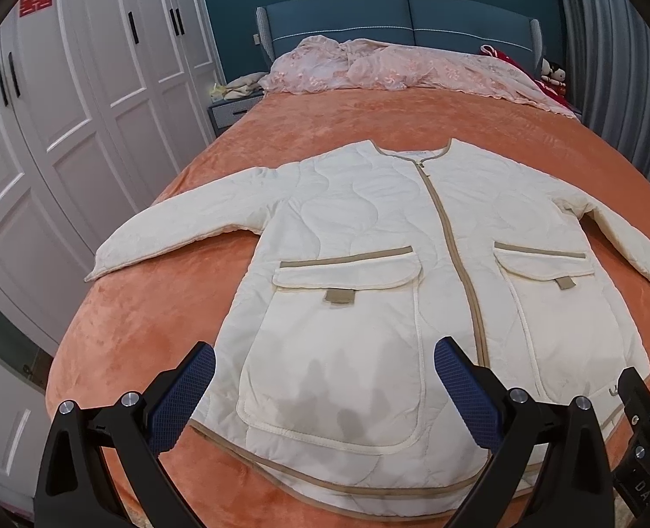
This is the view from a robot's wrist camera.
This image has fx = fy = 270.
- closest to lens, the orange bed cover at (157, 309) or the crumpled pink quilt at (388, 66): orange bed cover
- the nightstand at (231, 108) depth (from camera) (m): 1.475
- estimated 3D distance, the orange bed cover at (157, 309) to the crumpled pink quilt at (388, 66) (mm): 1312
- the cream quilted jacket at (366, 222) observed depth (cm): 34.3
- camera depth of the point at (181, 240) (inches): 13.7
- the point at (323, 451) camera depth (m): 0.167
